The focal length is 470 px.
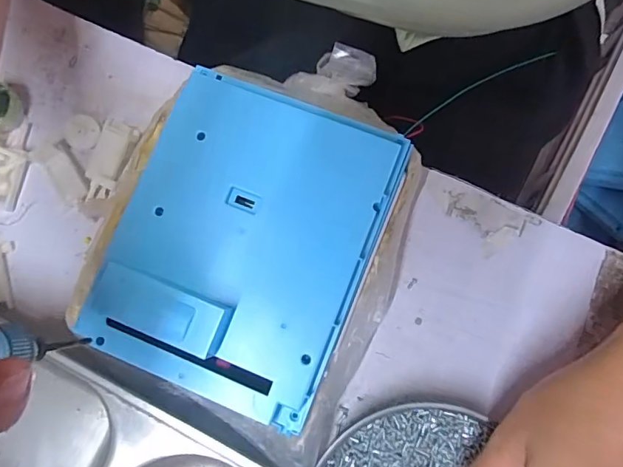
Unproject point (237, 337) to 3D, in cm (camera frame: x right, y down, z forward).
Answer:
(-3.5, 5.0, 22.7)

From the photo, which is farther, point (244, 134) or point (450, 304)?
point (450, 304)

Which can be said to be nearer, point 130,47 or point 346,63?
point 346,63

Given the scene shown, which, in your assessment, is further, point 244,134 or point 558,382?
point 244,134

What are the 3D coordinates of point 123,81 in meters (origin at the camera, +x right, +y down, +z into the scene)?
(-0.130, -0.105, 0.321)

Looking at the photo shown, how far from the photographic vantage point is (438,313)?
28.5cm

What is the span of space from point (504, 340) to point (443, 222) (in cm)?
7.9

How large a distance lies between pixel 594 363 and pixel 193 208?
0.646ft

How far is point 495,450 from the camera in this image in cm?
21.3

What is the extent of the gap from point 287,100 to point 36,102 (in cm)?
19.1

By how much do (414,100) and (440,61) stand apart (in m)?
0.04

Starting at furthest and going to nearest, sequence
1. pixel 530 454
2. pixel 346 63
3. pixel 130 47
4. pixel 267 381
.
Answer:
pixel 130 47, pixel 346 63, pixel 267 381, pixel 530 454

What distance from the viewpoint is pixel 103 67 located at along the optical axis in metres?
0.32

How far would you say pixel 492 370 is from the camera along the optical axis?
0.916 ft

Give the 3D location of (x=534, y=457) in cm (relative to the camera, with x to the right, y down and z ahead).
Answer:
(9.1, 9.1, 19.5)

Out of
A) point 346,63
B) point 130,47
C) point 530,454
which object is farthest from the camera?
point 130,47

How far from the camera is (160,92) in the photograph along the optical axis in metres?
0.32

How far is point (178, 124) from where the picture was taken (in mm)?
247

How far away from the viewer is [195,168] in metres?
0.24

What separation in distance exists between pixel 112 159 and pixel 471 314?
244 mm

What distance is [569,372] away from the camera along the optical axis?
0.21m

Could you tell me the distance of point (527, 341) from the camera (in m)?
0.28

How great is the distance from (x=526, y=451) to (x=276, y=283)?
0.13m
